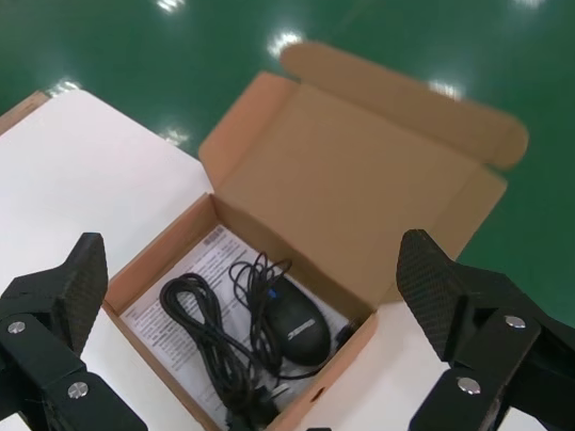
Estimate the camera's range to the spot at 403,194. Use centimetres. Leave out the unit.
48.1

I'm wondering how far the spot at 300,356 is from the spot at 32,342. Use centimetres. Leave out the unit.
39.5

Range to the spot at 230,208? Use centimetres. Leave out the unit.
53.9

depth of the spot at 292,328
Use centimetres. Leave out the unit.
46.5

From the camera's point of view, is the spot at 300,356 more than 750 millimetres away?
nope

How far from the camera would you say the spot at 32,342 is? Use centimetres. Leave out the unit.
8.7

